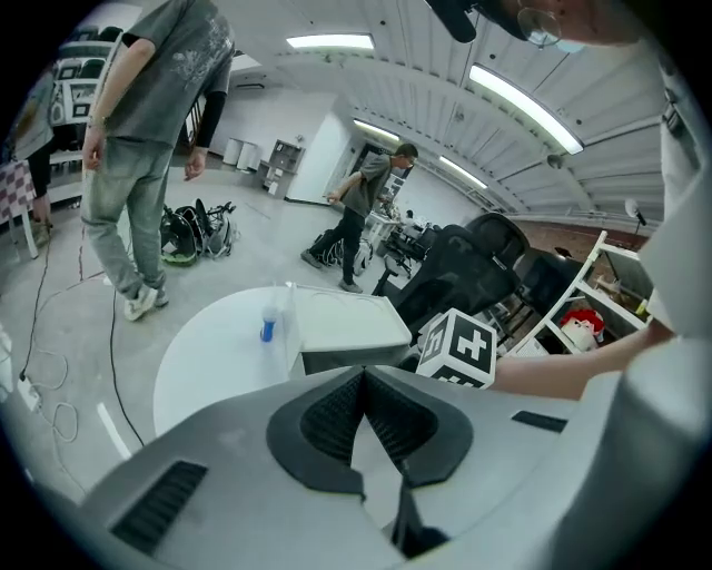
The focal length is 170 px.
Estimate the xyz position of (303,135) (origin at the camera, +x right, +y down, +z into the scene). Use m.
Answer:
(-1.198, -3.223, 2.815)

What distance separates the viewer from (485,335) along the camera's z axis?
155mm

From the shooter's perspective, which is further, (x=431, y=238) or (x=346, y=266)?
(x=431, y=238)

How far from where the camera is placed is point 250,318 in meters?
0.284

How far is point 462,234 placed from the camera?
0.579 m

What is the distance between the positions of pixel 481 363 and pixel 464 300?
716 millimetres

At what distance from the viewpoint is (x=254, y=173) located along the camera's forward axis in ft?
10.353

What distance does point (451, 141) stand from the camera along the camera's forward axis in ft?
8.425

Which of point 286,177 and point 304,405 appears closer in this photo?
point 304,405

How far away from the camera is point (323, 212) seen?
13.604ft

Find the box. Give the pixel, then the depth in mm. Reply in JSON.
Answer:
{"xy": [345, 333], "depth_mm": 281}

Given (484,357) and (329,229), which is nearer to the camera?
(484,357)

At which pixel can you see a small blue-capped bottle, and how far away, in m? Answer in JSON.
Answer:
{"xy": [269, 324], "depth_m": 0.246}

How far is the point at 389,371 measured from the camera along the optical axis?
0.097 meters

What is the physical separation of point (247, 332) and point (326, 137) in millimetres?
4507

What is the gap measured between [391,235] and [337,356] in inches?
155.80

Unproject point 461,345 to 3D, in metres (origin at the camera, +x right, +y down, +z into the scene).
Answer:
(0.101, 0.060, 0.145)

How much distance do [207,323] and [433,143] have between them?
4639 mm

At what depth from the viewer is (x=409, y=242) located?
3511mm
